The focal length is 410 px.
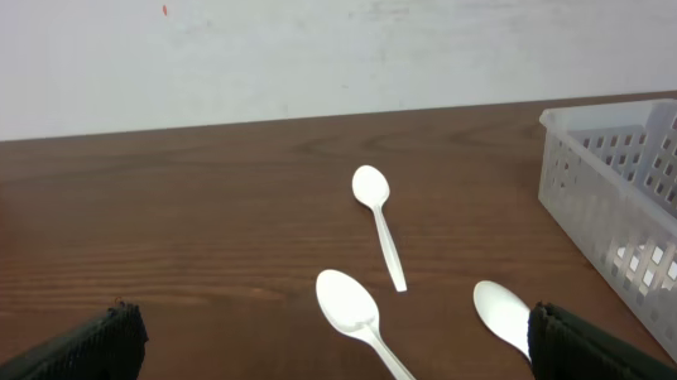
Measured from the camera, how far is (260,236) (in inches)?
15.23

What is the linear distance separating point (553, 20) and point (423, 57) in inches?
6.84

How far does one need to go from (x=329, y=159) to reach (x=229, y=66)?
19.8cm

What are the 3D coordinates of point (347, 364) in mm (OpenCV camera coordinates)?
(6, 115, 272)

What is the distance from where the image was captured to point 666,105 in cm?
36.2

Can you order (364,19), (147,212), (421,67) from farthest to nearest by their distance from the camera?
(421,67), (364,19), (147,212)

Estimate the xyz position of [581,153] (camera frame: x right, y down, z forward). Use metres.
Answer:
(0.184, -0.028, 0.312)

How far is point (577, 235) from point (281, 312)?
0.829 feet

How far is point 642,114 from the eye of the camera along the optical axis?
0.37 m

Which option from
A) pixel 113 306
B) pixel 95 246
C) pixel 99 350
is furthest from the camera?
pixel 95 246

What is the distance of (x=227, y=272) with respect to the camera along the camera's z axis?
1.151 ft

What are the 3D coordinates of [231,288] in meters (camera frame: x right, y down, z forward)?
(-0.087, 0.080, 0.334)

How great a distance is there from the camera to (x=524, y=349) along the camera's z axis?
27.1 cm

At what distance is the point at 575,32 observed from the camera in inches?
21.41

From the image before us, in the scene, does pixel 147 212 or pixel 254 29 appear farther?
pixel 254 29

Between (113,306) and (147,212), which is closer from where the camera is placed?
(113,306)

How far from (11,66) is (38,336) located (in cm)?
43.7

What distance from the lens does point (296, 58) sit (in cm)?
55.0

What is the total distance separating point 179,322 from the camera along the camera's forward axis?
0.31 meters

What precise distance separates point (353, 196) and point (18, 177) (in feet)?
1.43

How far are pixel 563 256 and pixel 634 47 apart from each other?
1.303 feet

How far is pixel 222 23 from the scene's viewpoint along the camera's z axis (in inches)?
20.62

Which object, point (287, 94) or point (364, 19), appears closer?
point (364, 19)
